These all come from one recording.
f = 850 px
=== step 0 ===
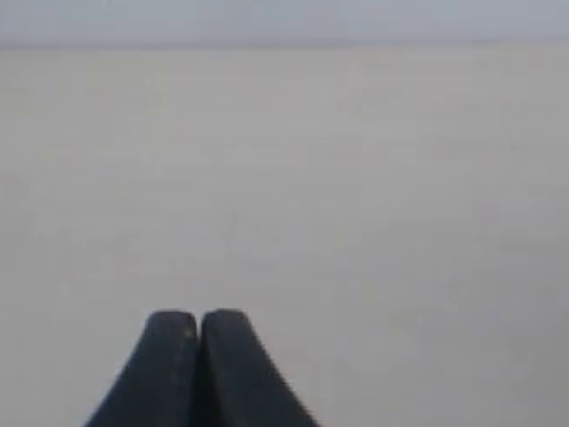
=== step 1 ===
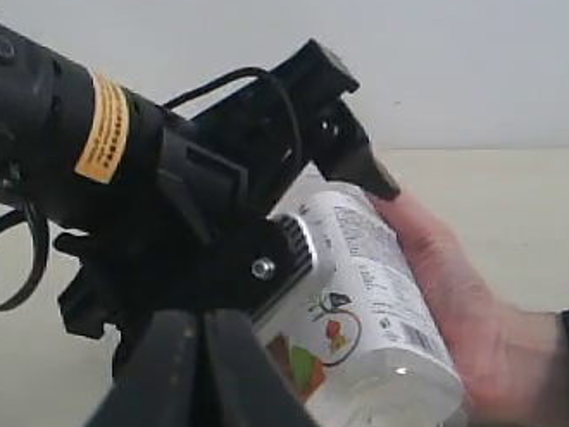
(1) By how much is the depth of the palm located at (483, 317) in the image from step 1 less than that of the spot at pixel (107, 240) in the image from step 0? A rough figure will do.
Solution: 13 centimetres
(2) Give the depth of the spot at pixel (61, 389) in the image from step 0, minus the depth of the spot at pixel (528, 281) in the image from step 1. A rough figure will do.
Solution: -12 centimetres
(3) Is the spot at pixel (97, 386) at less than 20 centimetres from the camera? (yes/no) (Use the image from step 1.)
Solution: no
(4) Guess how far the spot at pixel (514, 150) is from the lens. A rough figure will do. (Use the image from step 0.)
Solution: ~59 centimetres
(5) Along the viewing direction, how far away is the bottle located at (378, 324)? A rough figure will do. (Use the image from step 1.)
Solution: ~37 centimetres
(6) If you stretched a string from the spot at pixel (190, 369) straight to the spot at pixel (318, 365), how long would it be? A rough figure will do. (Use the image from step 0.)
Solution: ~37 centimetres
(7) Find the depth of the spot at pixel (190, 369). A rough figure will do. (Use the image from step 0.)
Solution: ~10 centimetres
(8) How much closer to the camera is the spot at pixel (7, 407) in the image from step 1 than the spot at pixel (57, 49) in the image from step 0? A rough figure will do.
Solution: 26 centimetres
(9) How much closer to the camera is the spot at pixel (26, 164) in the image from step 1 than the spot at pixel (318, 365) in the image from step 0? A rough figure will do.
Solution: 15 centimetres
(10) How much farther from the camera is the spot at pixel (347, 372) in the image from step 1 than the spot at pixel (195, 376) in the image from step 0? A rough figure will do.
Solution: 27 centimetres
